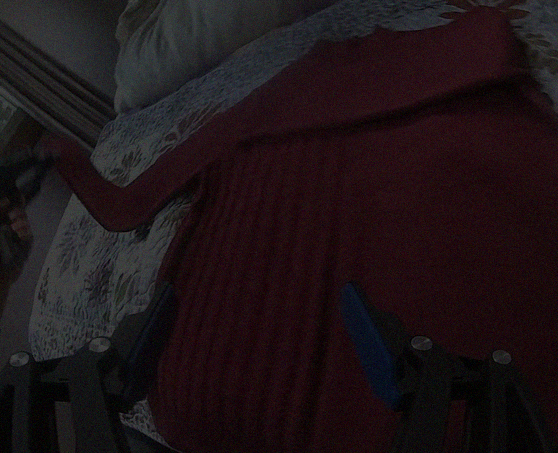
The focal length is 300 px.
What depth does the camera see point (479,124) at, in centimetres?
21.1 cm.
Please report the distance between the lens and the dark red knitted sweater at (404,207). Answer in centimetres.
23.2 cm.
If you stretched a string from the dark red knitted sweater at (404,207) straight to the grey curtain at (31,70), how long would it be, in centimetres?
161.4 cm.
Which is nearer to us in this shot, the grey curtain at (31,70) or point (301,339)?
Point (301,339).
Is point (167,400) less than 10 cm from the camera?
No.
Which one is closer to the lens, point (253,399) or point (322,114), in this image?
Point (253,399).
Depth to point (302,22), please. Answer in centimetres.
54.4 cm.
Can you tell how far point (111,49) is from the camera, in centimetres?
143.5 cm.
